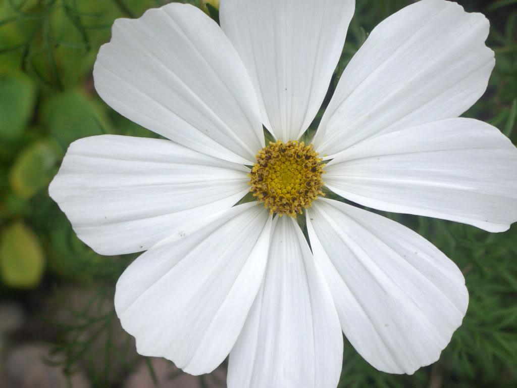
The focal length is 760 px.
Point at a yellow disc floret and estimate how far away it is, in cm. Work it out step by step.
Pixel: (287, 177)
Edge pixels: (270, 212), (303, 143)
Apparent size = √((303 − 270)² + (212 − 143)²) = 76 px
True size ≈ 1.3 cm
Depth = focal length × true size ÷ apparent size = 760 × 1.3 ÷ 76 = 13.0 cm
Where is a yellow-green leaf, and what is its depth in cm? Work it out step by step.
Pixel: (33, 168)
Edge pixels: (16, 194), (51, 141)
Apparent size = √((51 − 16)² + (194 − 141)²) = 64 px
True size ≈ 1.6 cm
Depth = focal length × true size ÷ apparent size = 760 × 1.6 ÷ 64 = 19.0 cm
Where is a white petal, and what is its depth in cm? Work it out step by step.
Pixel: (140, 189)
Edge pixels: (51, 195), (249, 180)
Apparent size = √((249 − 51)² + (195 − 180)²) = 199 px
True size ≈ 3.3 cm
Depth = focal length × true size ÷ apparent size = 760 × 3.3 ÷ 199 = 12.6 cm
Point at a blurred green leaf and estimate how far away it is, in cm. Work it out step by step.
Pixel: (73, 117)
Edge pixels: (42, 112), (110, 124)
Apparent size = √((110 − 42)² + (124 − 112)²) = 69 px
True size ≈ 1.8 cm
Depth = focal length × true size ÷ apparent size = 760 × 1.8 ÷ 69 = 19.8 cm
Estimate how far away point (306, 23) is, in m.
0.12
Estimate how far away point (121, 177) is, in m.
0.13
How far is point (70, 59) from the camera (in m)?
0.19
